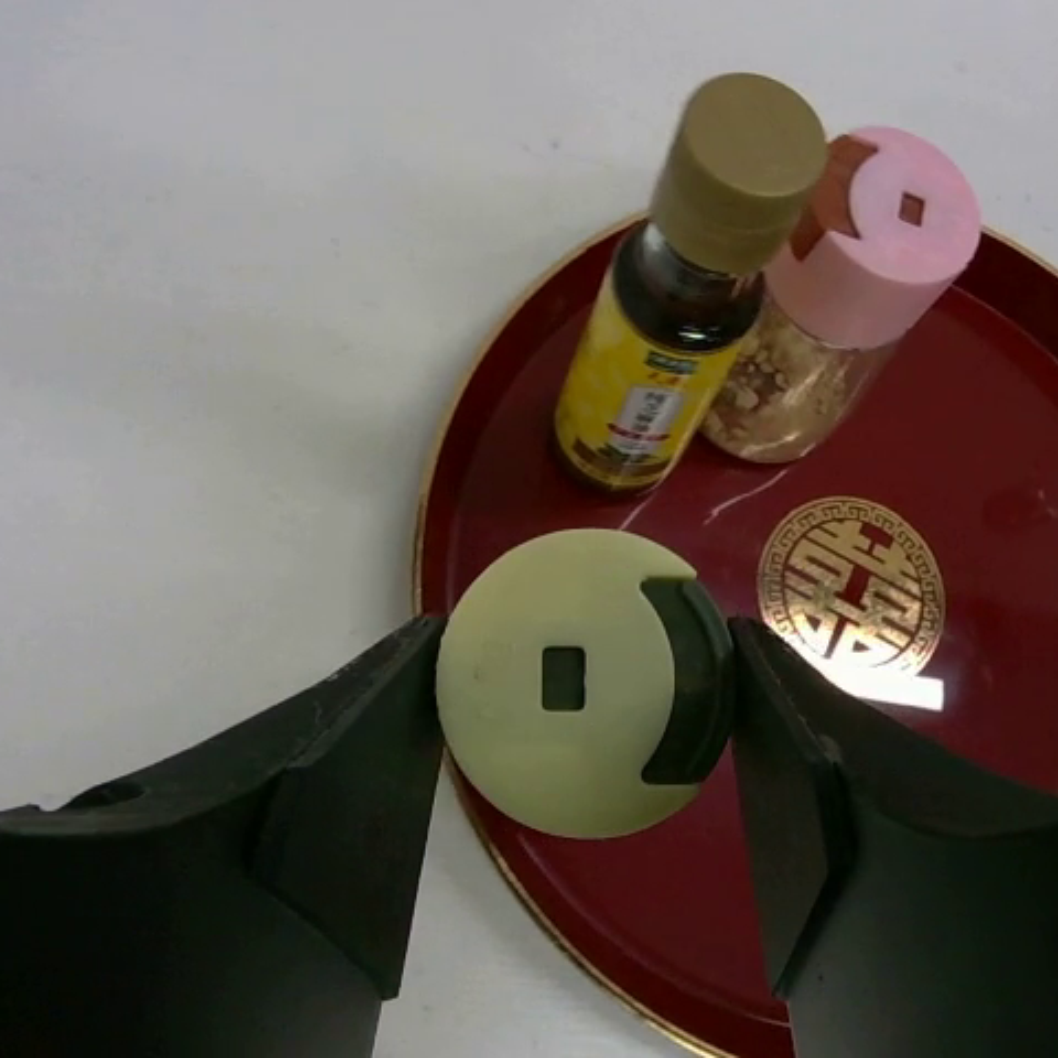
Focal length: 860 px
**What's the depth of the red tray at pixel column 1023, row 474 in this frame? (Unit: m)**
0.328 meters

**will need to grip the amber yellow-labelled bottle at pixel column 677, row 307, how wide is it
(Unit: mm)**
36 millimeters

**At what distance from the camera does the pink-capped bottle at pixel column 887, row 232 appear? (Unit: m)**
0.211 meters

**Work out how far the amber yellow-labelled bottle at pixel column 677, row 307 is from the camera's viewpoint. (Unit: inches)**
7.5 inches

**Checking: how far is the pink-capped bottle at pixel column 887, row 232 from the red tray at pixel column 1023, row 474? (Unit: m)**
0.156 meters

